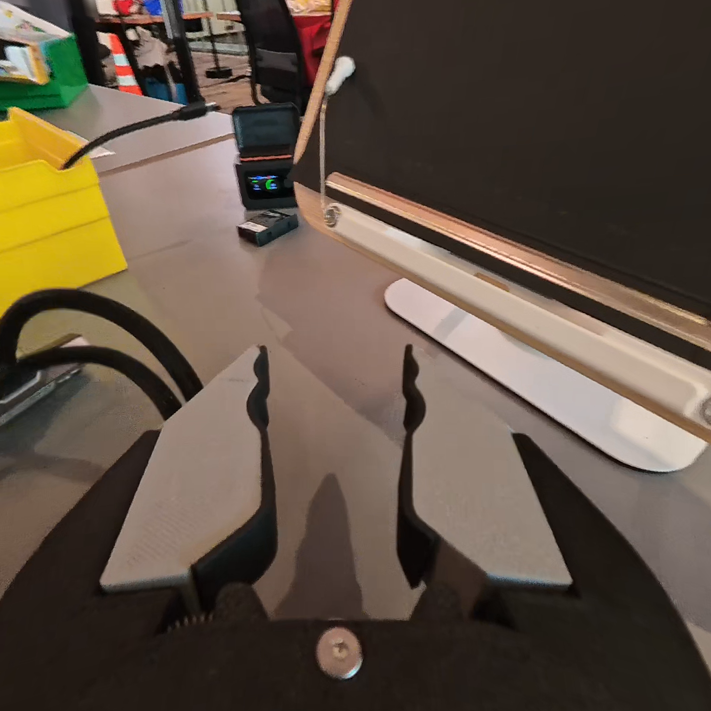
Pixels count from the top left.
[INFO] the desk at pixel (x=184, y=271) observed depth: 14.4 in
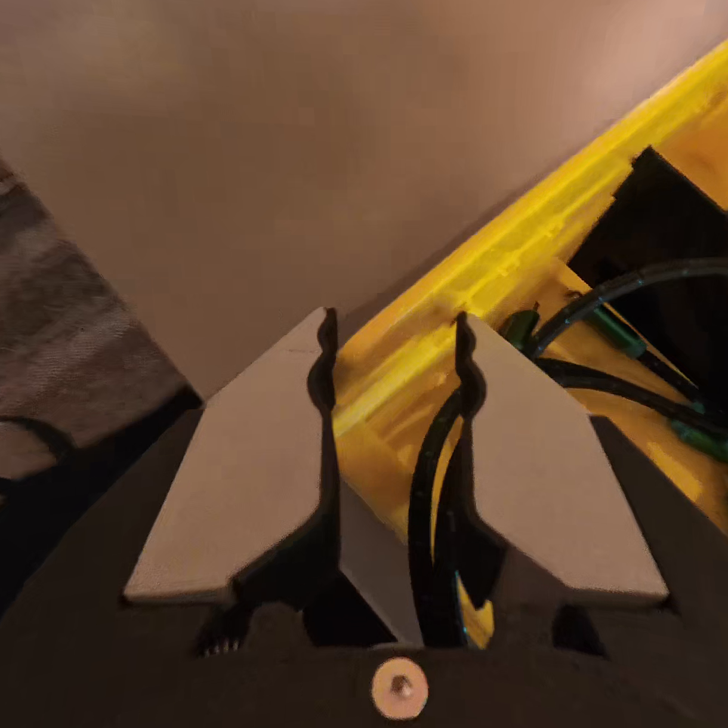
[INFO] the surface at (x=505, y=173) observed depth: 10.2 in
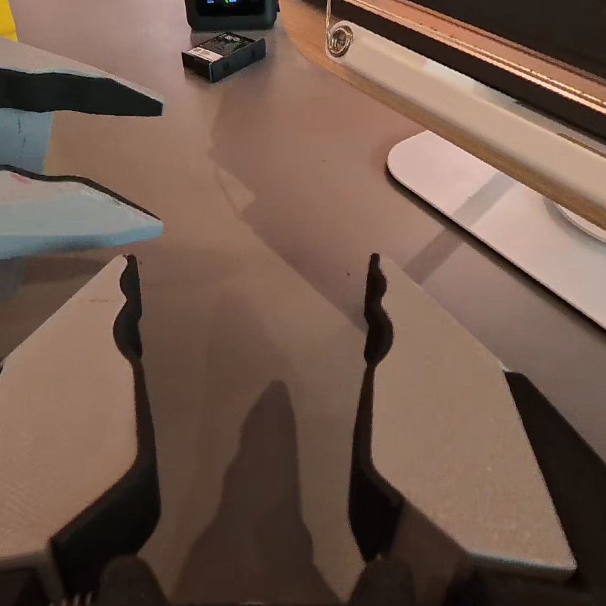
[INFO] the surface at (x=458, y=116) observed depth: 6.7 in
